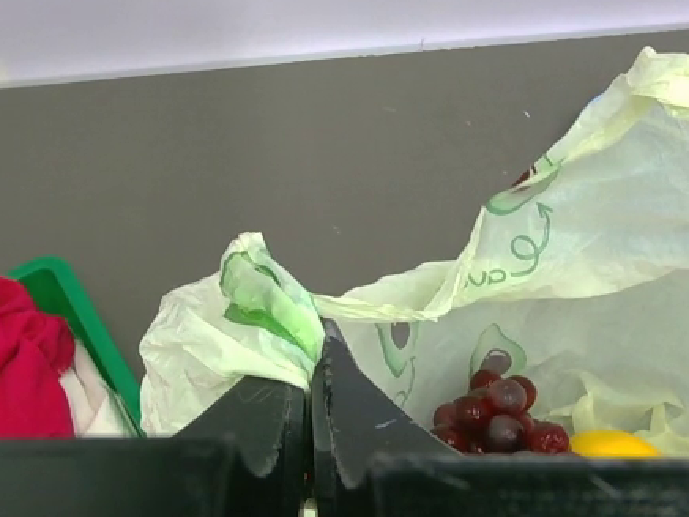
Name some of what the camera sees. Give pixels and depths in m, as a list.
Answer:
- white cloth [93,404]: 0.381 m

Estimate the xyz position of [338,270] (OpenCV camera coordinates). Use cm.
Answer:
(-0.6, 0.9, 49.8)

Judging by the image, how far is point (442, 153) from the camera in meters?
0.58

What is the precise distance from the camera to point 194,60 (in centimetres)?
67.2

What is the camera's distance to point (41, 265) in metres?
0.41

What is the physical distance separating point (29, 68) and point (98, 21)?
0.10 meters

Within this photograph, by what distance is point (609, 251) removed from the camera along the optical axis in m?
0.34

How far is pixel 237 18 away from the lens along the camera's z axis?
2.113ft

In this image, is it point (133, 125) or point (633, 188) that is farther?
point (133, 125)

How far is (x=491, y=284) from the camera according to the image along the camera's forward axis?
343mm

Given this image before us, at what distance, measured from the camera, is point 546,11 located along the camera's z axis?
27.91 inches

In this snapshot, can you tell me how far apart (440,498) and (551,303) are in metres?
0.37

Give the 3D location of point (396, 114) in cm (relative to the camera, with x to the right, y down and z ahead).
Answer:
(5.1, -14.3, 61.6)

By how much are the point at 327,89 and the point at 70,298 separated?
0.35 m

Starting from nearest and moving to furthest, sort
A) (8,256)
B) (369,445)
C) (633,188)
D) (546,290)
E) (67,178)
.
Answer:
(369,445) < (633,188) < (546,290) < (8,256) < (67,178)

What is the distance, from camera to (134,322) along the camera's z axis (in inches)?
18.08

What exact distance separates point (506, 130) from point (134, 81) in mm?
384

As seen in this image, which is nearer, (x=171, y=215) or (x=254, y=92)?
(x=171, y=215)
